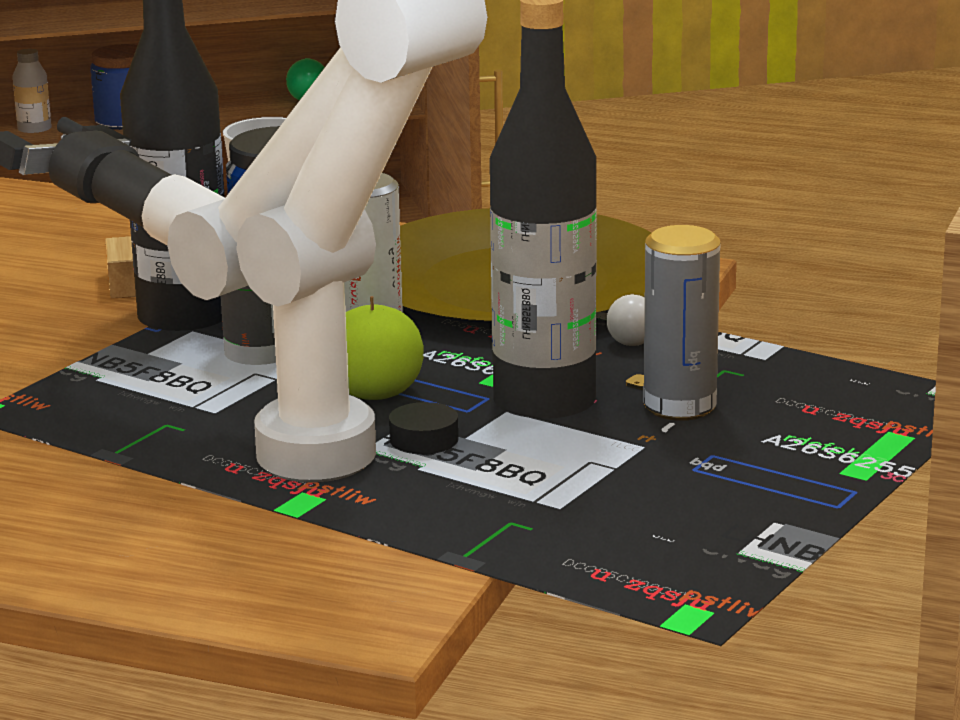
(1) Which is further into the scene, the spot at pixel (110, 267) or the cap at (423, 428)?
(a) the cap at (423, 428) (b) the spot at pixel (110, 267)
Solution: b
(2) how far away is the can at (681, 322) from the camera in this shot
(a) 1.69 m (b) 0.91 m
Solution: a
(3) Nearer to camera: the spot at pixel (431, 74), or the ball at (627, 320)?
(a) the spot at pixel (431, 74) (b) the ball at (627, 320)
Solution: b
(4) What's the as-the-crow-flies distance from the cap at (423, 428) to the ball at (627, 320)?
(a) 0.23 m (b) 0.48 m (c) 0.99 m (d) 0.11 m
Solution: a
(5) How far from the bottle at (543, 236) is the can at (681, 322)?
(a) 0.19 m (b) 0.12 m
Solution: b
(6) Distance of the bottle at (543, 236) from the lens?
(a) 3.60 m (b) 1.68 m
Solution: b
